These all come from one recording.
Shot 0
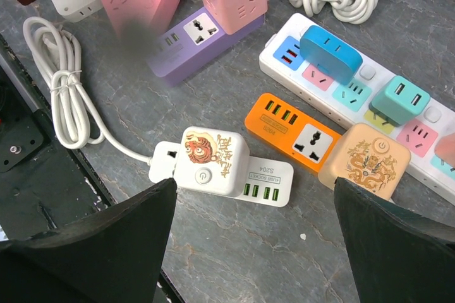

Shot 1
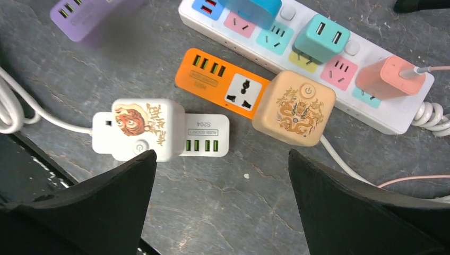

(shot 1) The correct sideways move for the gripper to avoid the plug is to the left.
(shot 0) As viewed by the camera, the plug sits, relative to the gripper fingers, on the right.
